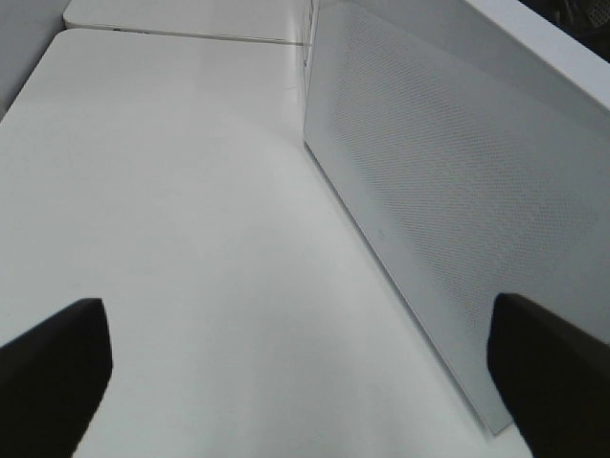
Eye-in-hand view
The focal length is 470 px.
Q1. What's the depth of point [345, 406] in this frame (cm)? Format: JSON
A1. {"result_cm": 36.6}

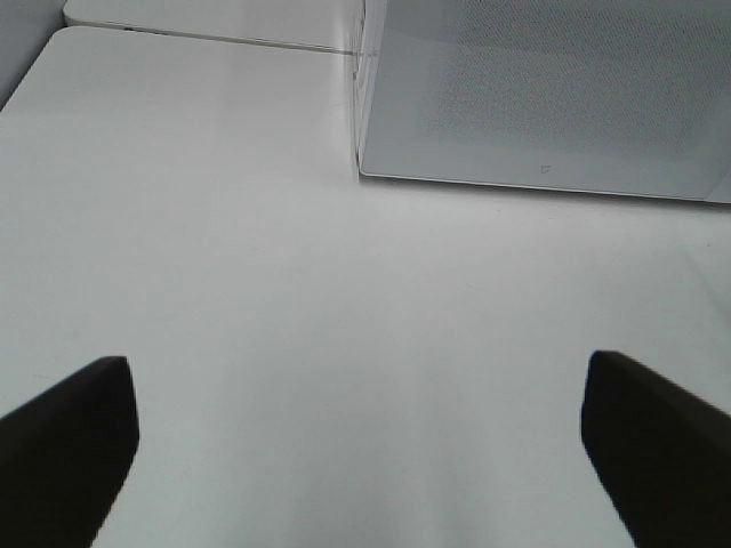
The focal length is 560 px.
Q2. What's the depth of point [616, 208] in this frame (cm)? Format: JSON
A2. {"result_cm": 55.2}

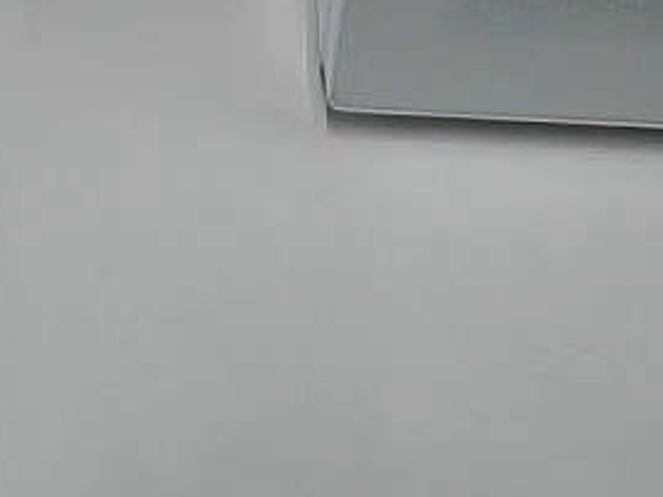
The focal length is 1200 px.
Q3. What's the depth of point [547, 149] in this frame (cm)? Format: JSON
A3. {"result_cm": 55.4}

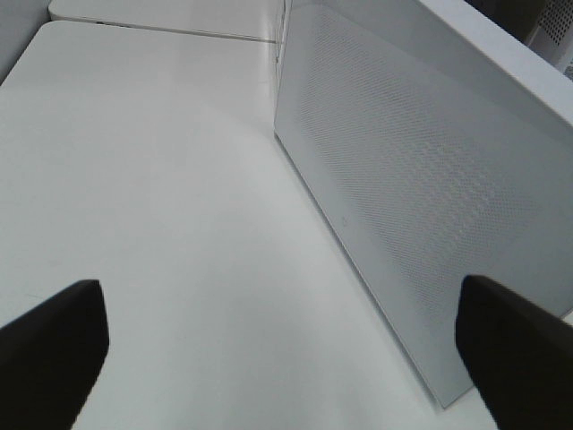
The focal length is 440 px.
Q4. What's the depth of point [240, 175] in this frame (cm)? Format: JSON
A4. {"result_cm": 50.3}

